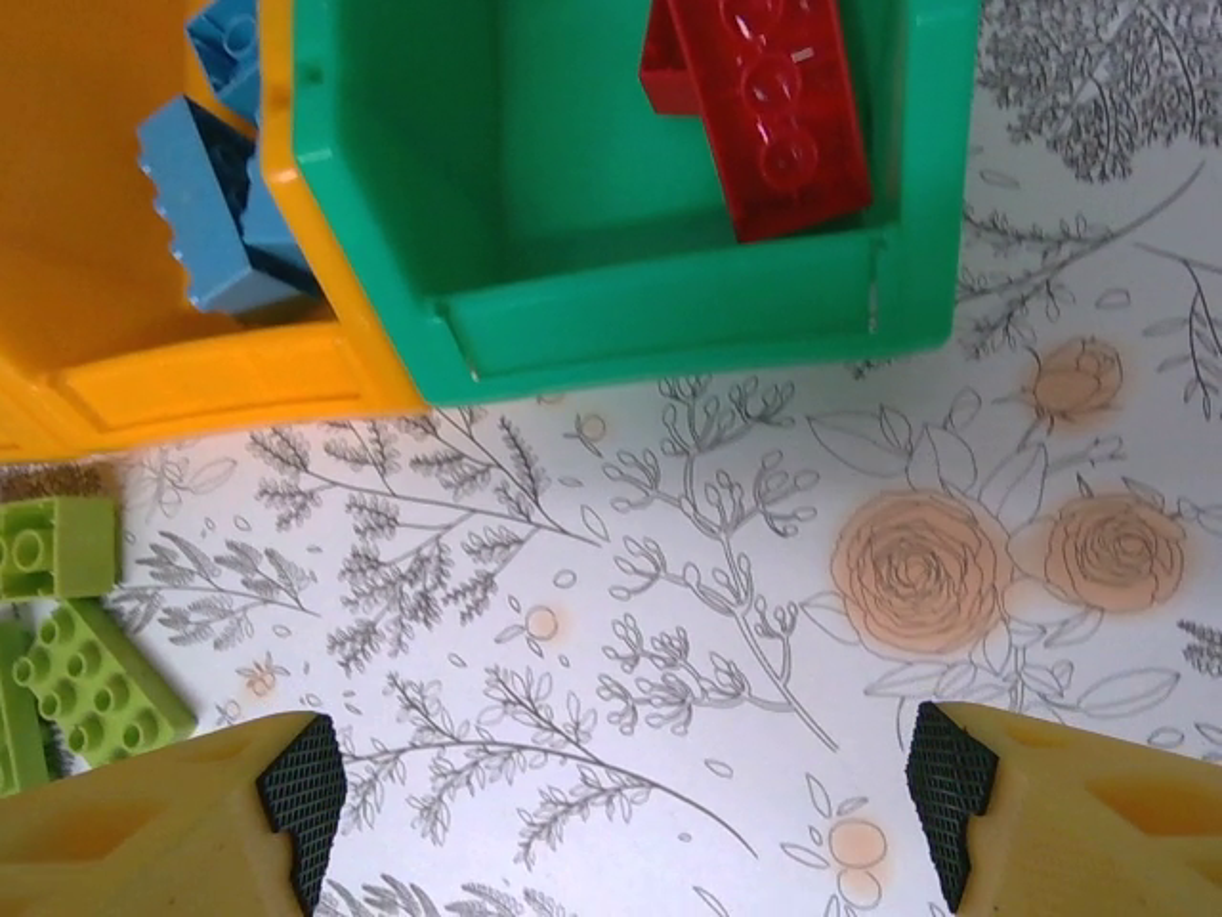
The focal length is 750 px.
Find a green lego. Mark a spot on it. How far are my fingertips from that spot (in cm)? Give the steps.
Where the fingertips would meet: pixel (626, 742), depth ≈ 9.3 cm
Green lego: pixel (90, 679), depth ≈ 23.6 cm
Forward = object depth - fingertip depth = 23.6 - 9.3 = 14.3 cm
Right of the fingertips ≈ -17.0 cm
Down from the fingertips ≈ 3.5 cm
Straight-line distance = sqrt(forward^2 + right^2 + down^2) = sqrt(14.3^2 + (-17.0)^2 + 3.5^2) = 22.5 cm
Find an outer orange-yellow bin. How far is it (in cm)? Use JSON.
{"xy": [111, 363], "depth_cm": 20.0}
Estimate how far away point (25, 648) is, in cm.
25.3
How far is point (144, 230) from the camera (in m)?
0.238
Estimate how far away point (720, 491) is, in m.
0.192
